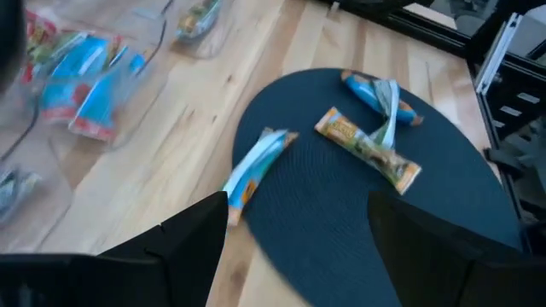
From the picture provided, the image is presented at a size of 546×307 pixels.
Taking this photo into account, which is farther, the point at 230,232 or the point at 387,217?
the point at 230,232

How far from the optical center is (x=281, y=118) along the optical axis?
36.3 centimetres

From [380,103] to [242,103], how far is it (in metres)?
0.198

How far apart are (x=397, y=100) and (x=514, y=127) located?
54.4 centimetres

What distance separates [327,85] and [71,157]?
34.1 centimetres

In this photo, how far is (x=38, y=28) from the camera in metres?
0.322

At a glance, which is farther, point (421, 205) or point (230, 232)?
point (421, 205)

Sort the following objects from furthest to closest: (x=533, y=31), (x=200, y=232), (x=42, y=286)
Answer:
1. (x=533, y=31)
2. (x=200, y=232)
3. (x=42, y=286)

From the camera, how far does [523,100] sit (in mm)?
652

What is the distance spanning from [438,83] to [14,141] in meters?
0.629

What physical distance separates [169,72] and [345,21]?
38.9 centimetres

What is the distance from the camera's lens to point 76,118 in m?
0.261

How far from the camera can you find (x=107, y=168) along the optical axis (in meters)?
0.269

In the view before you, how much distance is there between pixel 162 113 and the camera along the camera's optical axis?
32.3 cm

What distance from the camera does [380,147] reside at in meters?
0.344

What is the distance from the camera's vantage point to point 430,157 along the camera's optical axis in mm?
394

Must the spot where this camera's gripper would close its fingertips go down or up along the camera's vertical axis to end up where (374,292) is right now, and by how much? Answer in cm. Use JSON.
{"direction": "down", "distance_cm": 11.3}

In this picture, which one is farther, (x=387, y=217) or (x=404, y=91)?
(x=404, y=91)

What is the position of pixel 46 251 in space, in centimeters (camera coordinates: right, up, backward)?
(-18.3, -7.6, -21.9)

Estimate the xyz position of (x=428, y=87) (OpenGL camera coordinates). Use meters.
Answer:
(0.283, 0.127, -0.506)

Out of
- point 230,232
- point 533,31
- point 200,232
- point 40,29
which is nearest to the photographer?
point 200,232

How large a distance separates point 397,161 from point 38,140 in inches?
15.26

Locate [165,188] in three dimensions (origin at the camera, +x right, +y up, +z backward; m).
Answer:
(-0.109, -0.032, -0.272)

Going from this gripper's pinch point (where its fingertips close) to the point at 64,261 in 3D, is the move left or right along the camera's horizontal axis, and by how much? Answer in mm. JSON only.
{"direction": "left", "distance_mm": 37}

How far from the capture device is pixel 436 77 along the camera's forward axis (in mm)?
533

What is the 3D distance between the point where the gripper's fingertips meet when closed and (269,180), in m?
0.197

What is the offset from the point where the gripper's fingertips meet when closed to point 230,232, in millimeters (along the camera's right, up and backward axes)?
(-53, -54, -156)
